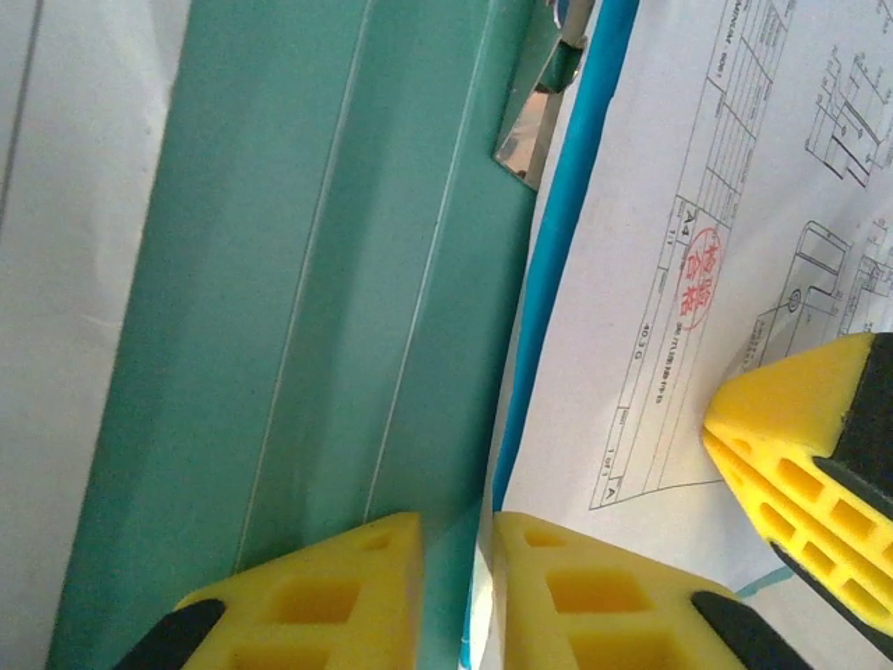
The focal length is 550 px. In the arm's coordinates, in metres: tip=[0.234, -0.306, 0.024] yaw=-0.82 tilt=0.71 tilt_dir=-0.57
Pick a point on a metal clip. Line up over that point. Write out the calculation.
Metal clip: at (533, 123)
Going straight down, the gripper lands at: (432, 520)
Error right in the picture ≈ 0.020 m
Error up in the picture ≈ 0.067 m
Picture right, in the arm's axes = (cos(yaw), sin(yaw)) = (cos(-0.82), sin(-0.82)) = (0.682, -0.731)
Picture up, in the arm's axes = (-sin(yaw), cos(yaw)) = (0.731, 0.682)
Move = error right × picture right + error up × picture up = 0.020 × (0.682, -0.731) + 0.067 × (0.731, 0.682) = (0.063, 0.031) m
Goal = tip + move = (0.234, -0.306) + (0.063, 0.031) = (0.297, -0.275) m
Length of the move = √(0.063² + 0.031²) = 0.070 m
Lined up before moving (within 0.02 m)? 0.070 ≥ 0.02, so no
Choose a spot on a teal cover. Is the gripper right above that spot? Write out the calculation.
Teal cover: at (281, 279)
Going straight down, the gripper lands at: (432, 520)
Error right in the picture ≈ -0.023 m
Error up in the picture ≈ 0.046 m
Picture right, in the arm's axes = (cos(yaw), sin(yaw)) = (cos(-0.82), sin(-0.82)) = (0.682, -0.731)
Picture up, in the arm's axes = (-sin(yaw), cos(yaw)) = (0.731, 0.682)
Move = error right × picture right + error up × picture up = -0.023 × (0.682, -0.731) + 0.046 × (0.731, 0.682) = (0.018, 0.048) m
Goal = tip + move = (0.234, -0.306) + (0.018, 0.048) = (0.252, -0.258) m
Length of the move = √(0.018² + 0.048²) = 0.051 m
Lined up (within 0.02 m)? 0.051 ≥ 0.02, so no
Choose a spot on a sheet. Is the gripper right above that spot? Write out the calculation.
Sheet: at (614, 279)
Going straight down, the gripper lands at: (432, 520)
Error right in the picture ≈ 0.044 m
Error up in the picture ≈ 0.038 m
Picture right, in the arm's axes = (cos(yaw), sin(yaw)) = (cos(-0.82), sin(-0.82)) = (0.682, -0.731)
Picture up, in the arm's axes = (-sin(yaw), cos(yaw)) = (0.731, 0.682)
Move = error right × picture right + error up × picture up = 0.044 × (0.682, -0.731) + 0.038 × (0.731, 0.682) = (0.058, -0.006) m
Goal = tip + move = (0.234, -0.306) + (0.058, -0.006) = (0.292, -0.312) m
Length of the move = √(0.058² + (-0.006)²) = 0.058 m
Lined up (within 0.02 m)? 0.058 ≥ 0.02, so no
